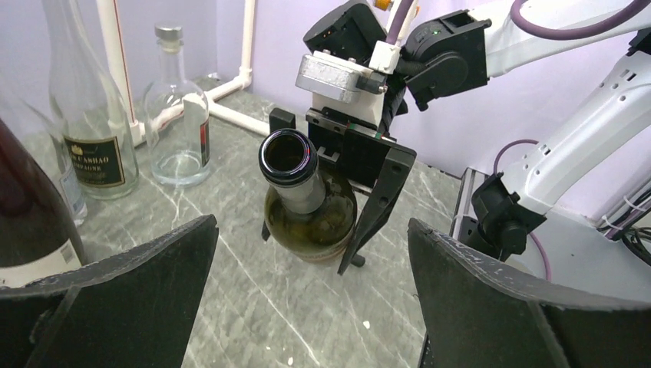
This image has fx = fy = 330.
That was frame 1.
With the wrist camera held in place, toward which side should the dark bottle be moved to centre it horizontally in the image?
Right
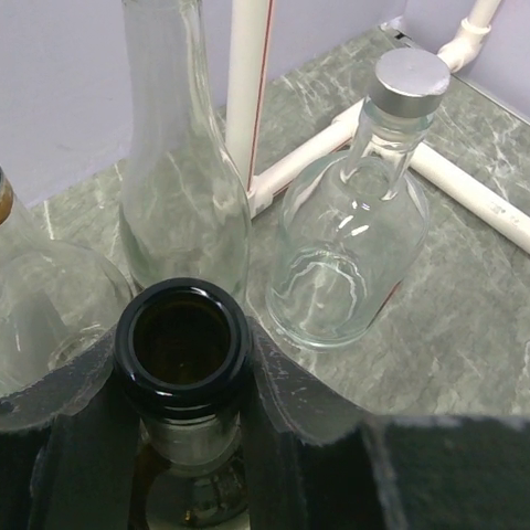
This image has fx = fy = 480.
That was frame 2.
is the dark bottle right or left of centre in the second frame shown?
Left
